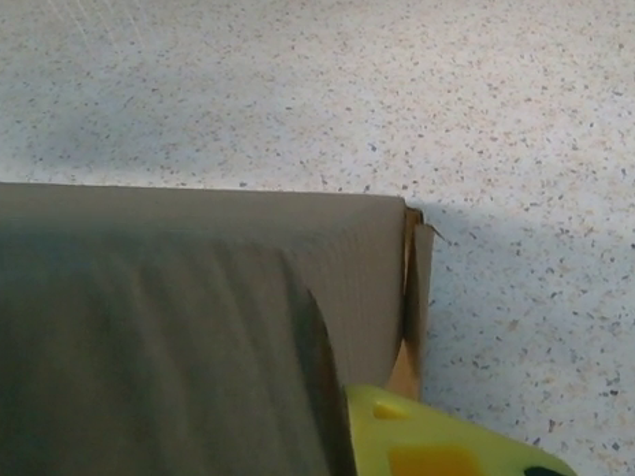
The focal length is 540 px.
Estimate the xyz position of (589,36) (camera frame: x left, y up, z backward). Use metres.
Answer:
(-0.179, 0.133, -0.339)

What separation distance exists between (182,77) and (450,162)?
0.704ft

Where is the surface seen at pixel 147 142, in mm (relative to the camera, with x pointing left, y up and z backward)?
(111, 62, -349)

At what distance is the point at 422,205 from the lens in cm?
27.5

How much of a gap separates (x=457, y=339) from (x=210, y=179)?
0.169 meters

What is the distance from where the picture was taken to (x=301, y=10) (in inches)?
16.71

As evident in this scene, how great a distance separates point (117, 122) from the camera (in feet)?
1.213

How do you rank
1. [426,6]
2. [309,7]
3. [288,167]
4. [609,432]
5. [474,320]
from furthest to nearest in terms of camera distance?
[309,7] > [426,6] > [288,167] > [474,320] > [609,432]

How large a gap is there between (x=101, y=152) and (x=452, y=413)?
27.0 centimetres

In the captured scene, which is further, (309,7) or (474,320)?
(309,7)

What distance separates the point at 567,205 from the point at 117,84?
0.324 m

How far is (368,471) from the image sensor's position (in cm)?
6.5

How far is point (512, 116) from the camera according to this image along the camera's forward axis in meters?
0.304

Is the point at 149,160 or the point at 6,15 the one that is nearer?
the point at 149,160

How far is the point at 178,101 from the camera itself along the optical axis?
1.223ft

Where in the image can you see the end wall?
[374, 276]

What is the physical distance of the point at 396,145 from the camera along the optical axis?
306 mm

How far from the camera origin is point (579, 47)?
334 mm
